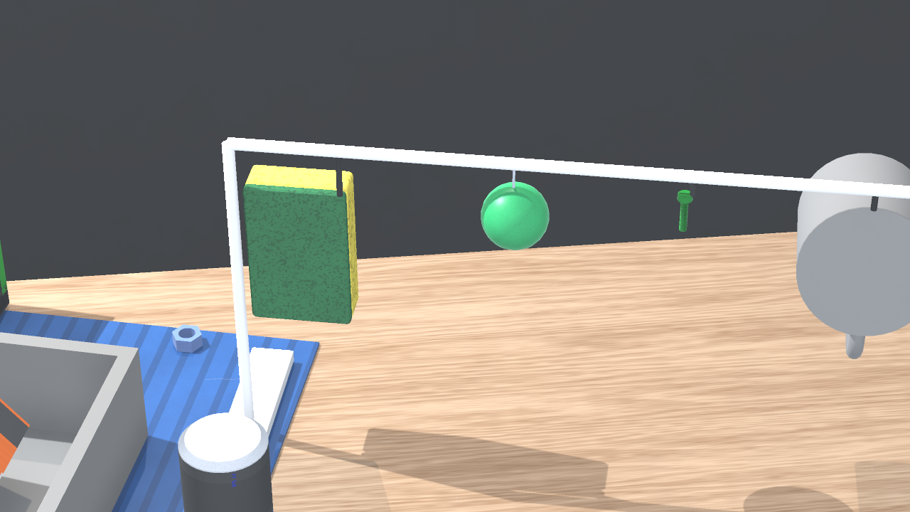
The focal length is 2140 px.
**Question:** the depth at the bolt at pixel <684, 201>, in m? No need to be exact. Leave out the unit.
**Answer:** 1.3

**Question:** the depth at the ball at pixel <515, 216>, in m? No need to be exact. Leave out the unit.
**Answer:** 1.3

**Question:** the depth at the sponge at pixel <301, 244>, in m? No need to be exact. Leave out the unit.
**Answer:** 1.4

**Question:** the depth at the mug at pixel <856, 252>, in m? No need to be exact. Leave out the unit.
**Answer:** 1.3

**Question:** the depth at the point at <183, 158>, in m? No need to be exact. Leave out the unit.
**Answer:** 1.9

